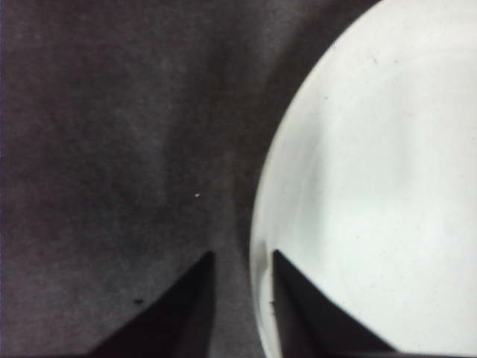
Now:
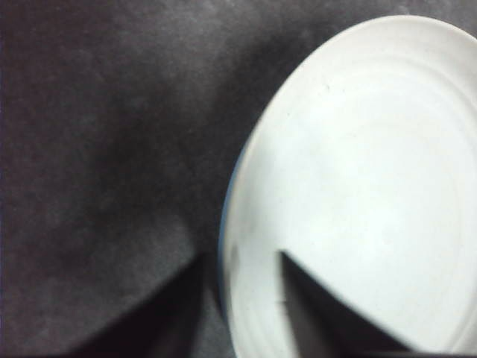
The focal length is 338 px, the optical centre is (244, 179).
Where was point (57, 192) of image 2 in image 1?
out of view
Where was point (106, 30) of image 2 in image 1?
out of view
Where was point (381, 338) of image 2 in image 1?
on the gripper
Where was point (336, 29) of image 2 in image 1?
out of view
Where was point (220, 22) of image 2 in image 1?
out of view
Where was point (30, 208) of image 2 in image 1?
out of view
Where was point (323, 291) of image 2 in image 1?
on the gripper
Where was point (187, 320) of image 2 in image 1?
on the gripper
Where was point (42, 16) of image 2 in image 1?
out of view
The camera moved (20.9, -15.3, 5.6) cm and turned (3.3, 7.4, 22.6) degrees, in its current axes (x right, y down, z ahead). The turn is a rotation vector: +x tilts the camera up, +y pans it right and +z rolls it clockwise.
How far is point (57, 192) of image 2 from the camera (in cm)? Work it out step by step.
Same point in image 1: out of view, so can't triangulate
Depth ≈ 13.9 cm
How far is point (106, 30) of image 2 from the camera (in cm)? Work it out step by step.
Same point in image 1: out of view, so can't triangulate
Depth ≈ 14.9 cm
